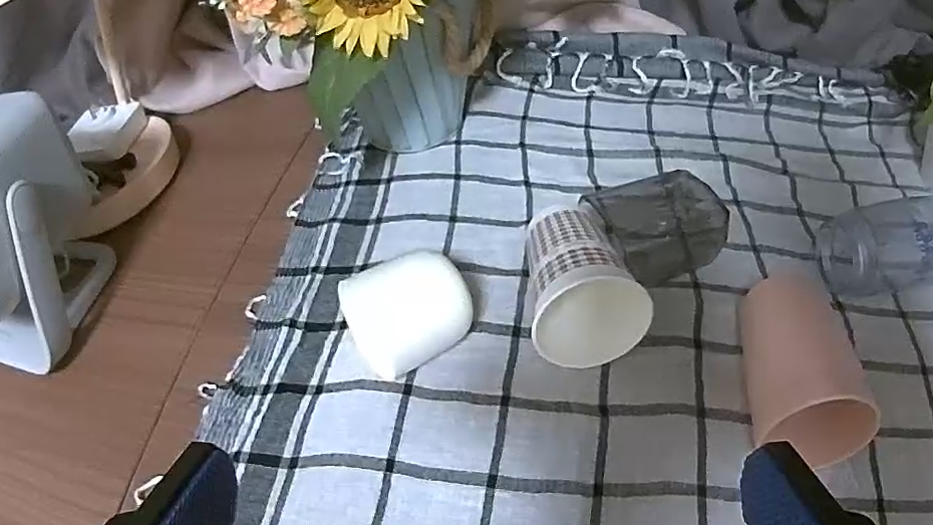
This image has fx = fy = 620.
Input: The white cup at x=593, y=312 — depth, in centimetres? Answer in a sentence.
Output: From where the picture was taken, the white cup at x=593, y=312 is about 36.7 centimetres away.
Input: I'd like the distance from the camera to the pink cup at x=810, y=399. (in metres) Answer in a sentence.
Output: The depth of the pink cup at x=810, y=399 is 0.283 metres.
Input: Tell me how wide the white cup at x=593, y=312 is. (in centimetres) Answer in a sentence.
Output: Edge to edge, the white cup at x=593, y=312 spans 6.0 centimetres.
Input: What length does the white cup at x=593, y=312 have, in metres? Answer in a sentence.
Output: Tip to tip, the white cup at x=593, y=312 measures about 0.108 metres.
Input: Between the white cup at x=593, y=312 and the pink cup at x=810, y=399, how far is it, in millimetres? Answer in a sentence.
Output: Between the pink cup at x=810, y=399 and the white cup at x=593, y=312, the distance is 139 millimetres.
